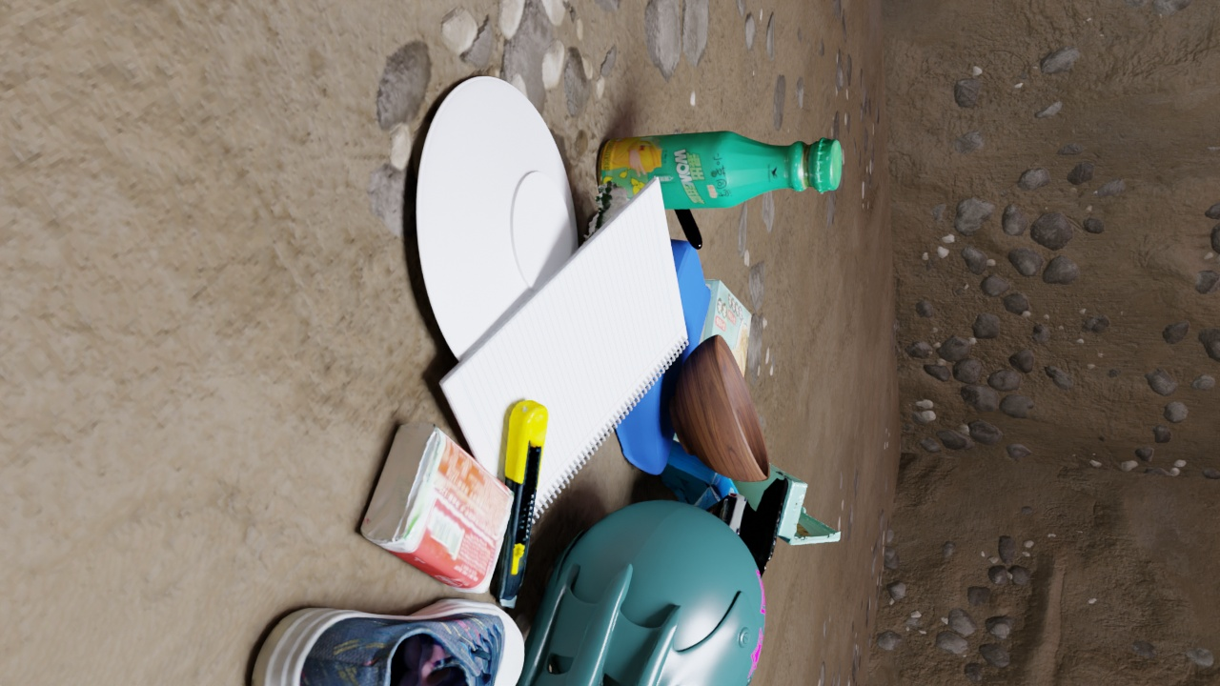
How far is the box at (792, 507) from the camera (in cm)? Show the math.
Edges: (770, 467), (826, 542)
True size across the view ≈ 11.6 cm
Size in pixels = sqrt((826 - 770)^2 + (542 - 467)^2) = 94 px
Focal length ≈ 870 px
Distance = focal length * true size / size in pixels = 870 * 11.6 / 94 = 107.4 cm
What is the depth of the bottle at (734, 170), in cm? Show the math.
Edges: (597, 175), (843, 165)
True size across the view ≈ 21.9 cm
Size in pixels = sqrt((843 - 597)^2 + (175 - 165)^2) = 246 px
Distance = focal length * true size / size in pixels = 870 * 21.9 / 246 = 77.5 cm
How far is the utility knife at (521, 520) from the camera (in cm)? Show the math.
Edges: (530, 400), (501, 606)
True size across the view ≈ 15.3 cm
Size in pixels = sqrt((530 - 501)^2 + (606 - 400)^2) = 208 px
Distance = focal length * true size / size in pixels = 870 * 15.3 / 208 = 64.0 cm
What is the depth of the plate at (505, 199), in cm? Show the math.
Edges: (465, 79), (512, 310)
True size across the view ≈ 17.2 cm
Size in pixels = sqrt((512 - 465)^2 + (310 - 79)^2) = 236 px
Distance = focal length * true size / size in pixels = 870 * 17.2 / 236 = 63.4 cm
